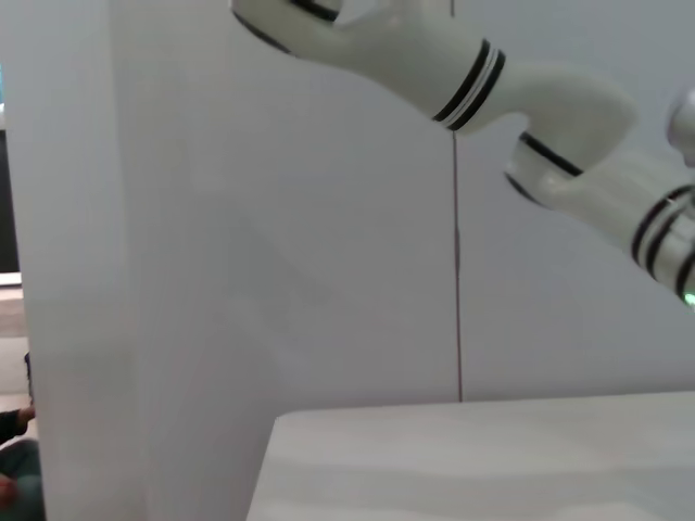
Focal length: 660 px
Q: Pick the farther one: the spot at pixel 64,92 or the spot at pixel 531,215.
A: the spot at pixel 64,92
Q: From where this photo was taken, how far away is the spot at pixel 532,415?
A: approximately 0.751 meters
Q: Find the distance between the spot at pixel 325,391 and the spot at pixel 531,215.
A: approximately 0.317 meters
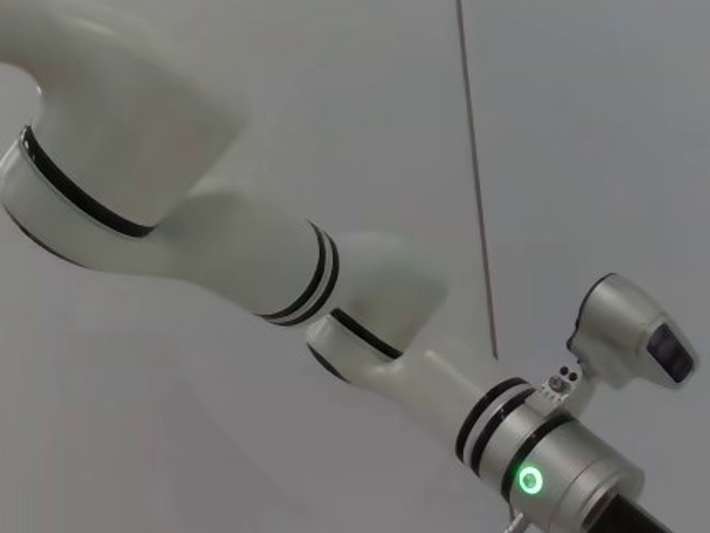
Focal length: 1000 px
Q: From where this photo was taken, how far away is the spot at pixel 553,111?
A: approximately 0.731 meters
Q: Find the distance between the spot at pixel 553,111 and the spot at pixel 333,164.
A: approximately 0.165 meters
